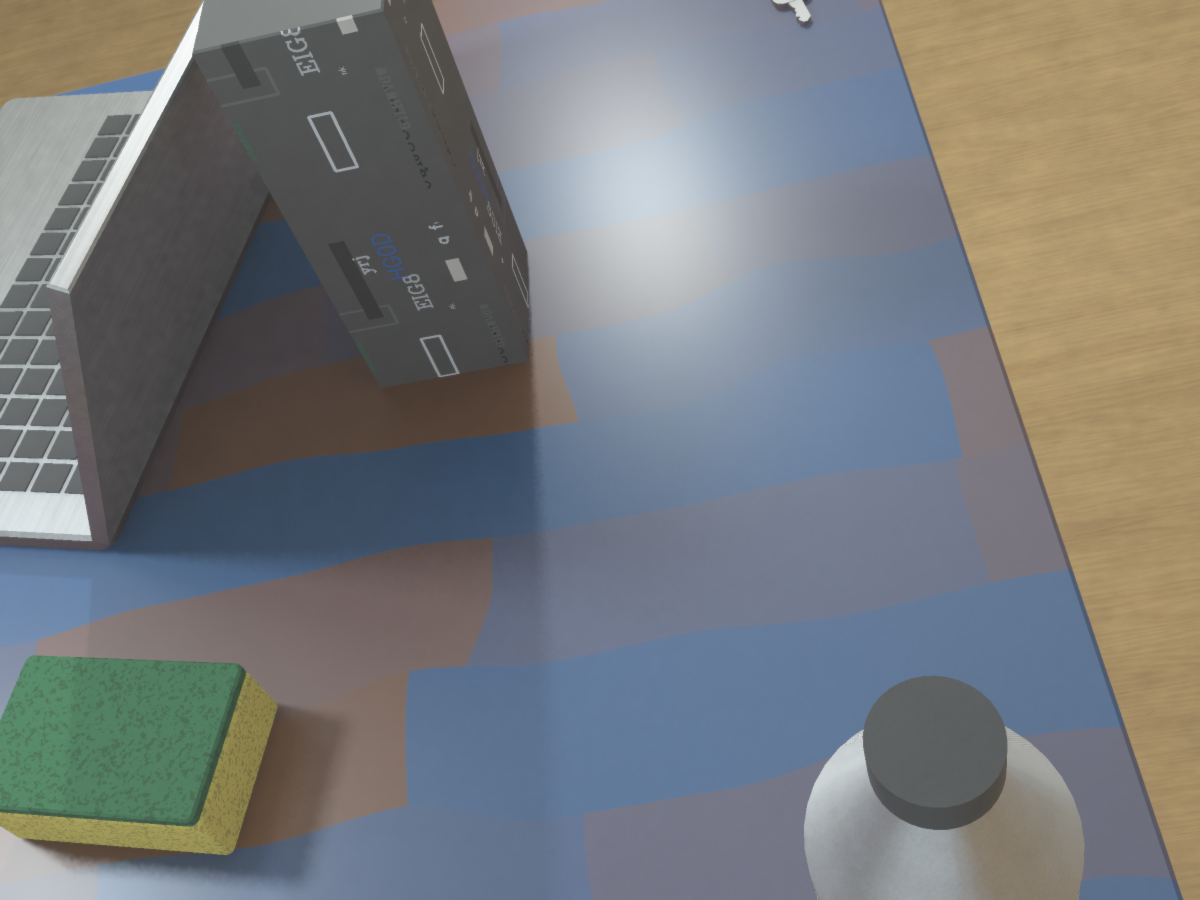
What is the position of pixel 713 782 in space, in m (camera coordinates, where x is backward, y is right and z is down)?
(-0.495, 0.041, 0.121)

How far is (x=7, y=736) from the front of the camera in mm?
531

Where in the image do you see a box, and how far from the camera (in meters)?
(377, 175), 0.539 meters

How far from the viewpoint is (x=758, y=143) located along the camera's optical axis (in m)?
0.686

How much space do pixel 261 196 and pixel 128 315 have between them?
20.4 centimetres

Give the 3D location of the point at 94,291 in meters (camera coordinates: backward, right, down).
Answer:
(-0.484, -0.180, -0.056)

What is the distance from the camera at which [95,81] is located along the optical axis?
240.8 centimetres

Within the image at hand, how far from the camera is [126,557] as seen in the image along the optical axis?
0.619 metres

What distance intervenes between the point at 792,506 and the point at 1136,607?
0.984 m

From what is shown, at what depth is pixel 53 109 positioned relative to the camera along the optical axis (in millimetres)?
823

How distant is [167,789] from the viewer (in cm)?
50.1

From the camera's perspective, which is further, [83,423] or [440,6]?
[440,6]

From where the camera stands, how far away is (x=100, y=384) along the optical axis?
20.72 inches

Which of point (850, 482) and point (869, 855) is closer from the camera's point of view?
point (869, 855)

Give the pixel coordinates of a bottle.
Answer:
(941, 806)

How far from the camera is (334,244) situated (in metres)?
0.568

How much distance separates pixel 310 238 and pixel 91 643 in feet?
0.665

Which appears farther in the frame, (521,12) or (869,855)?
(521,12)

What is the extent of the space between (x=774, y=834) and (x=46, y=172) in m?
0.572
